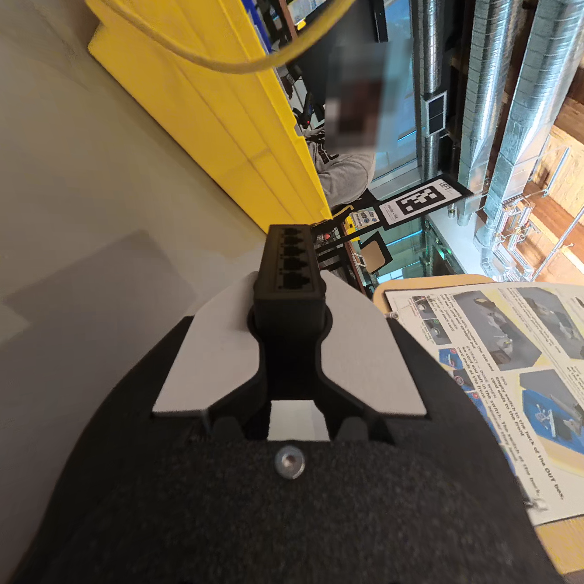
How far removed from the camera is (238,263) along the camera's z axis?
273 mm

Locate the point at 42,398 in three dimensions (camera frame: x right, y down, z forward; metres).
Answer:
(-0.095, 0.040, 0.093)

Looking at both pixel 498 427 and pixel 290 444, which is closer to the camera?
pixel 290 444

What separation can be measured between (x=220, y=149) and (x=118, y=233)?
15.7 centimetres

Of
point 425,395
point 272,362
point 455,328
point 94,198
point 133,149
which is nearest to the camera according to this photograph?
point 425,395

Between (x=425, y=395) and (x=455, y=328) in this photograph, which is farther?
(x=455, y=328)

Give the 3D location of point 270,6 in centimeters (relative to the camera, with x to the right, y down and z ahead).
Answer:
(-12.0, -162.2, 139.2)

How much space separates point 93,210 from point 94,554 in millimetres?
158

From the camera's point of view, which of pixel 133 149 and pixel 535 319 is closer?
pixel 133 149

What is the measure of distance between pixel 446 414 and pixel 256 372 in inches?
2.01

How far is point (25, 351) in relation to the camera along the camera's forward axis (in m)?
0.094

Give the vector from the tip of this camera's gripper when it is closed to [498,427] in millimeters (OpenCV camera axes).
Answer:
(243, 169, 145)

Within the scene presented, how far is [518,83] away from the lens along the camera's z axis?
2.542 meters

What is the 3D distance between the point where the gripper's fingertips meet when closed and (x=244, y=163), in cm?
19.1

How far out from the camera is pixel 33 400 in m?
0.091

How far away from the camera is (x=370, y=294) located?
2.476 metres

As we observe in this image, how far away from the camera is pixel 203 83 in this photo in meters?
0.203

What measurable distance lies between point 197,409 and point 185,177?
9.48 inches

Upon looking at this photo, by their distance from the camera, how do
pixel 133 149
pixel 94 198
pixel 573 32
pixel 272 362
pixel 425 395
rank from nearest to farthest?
1. pixel 425 395
2. pixel 272 362
3. pixel 94 198
4. pixel 133 149
5. pixel 573 32

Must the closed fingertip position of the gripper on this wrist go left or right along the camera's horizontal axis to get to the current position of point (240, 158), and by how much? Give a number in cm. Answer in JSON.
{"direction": "left", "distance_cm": 5.5}

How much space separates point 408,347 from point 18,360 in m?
0.141

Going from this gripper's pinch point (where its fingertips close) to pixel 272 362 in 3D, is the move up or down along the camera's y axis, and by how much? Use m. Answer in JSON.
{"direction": "down", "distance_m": 0.036}

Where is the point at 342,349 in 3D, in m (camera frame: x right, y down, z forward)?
(0.016, 0.019, 0.080)

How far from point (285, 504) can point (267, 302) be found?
50 mm

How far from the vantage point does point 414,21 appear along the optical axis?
378.6cm

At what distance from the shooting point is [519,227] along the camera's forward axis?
3.797m

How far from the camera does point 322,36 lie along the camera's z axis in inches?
112.63
